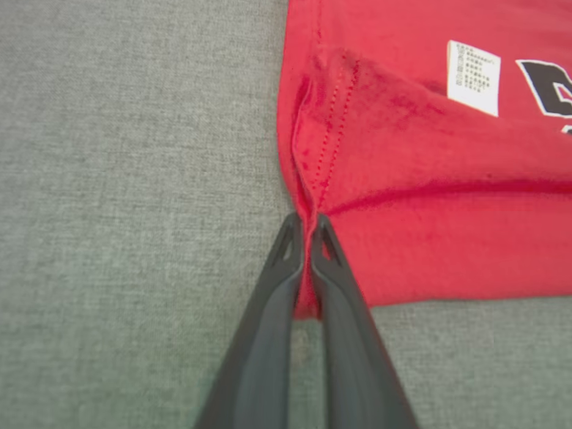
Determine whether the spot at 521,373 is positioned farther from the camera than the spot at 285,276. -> yes
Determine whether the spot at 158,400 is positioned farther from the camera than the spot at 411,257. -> no
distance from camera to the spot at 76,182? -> 10.3 cm
